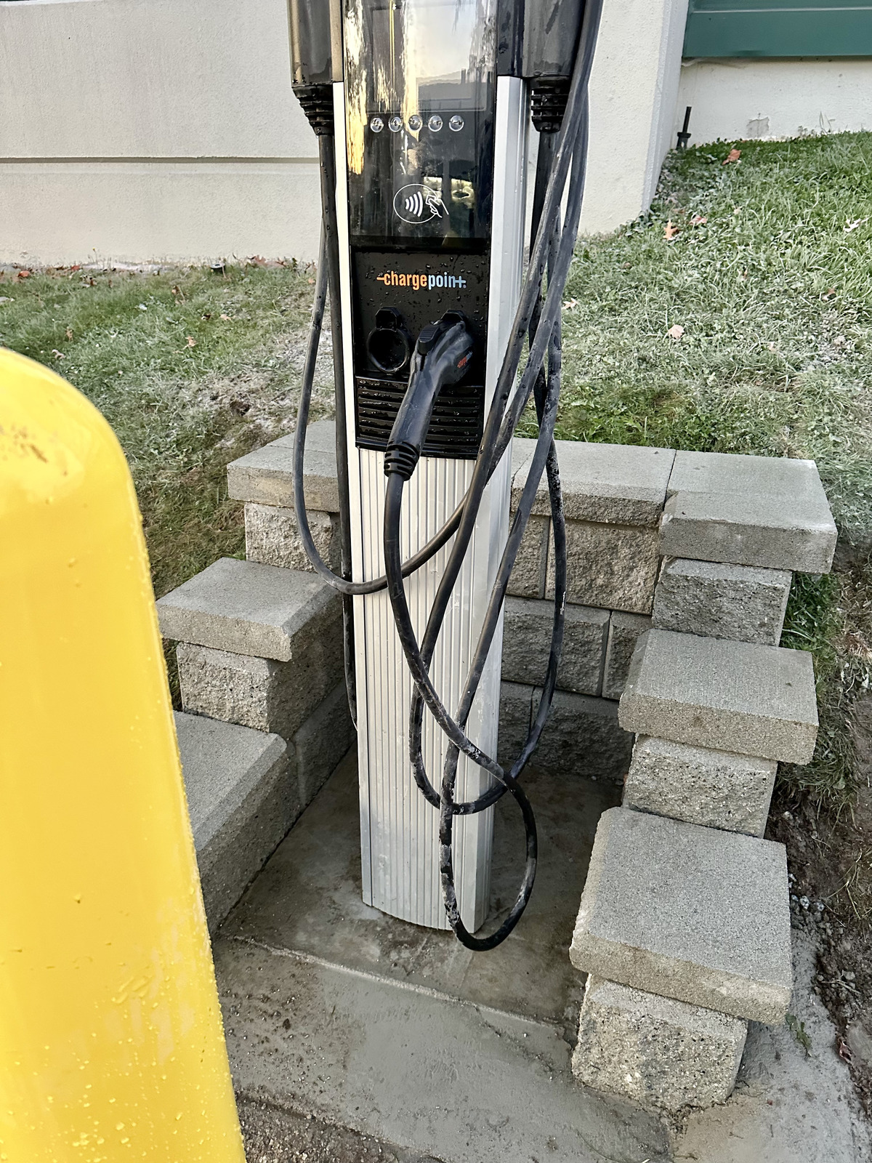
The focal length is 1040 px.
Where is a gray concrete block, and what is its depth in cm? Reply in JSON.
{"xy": [689, 914], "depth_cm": 154.2}
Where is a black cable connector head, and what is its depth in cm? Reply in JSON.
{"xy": [426, 387], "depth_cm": 137.2}
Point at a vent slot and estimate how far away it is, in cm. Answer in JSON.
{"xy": [443, 421], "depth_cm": 148.4}
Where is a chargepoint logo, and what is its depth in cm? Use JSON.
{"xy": [421, 280], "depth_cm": 142.8}
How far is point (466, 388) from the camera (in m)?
1.464
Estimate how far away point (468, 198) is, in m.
1.359
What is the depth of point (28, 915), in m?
0.866
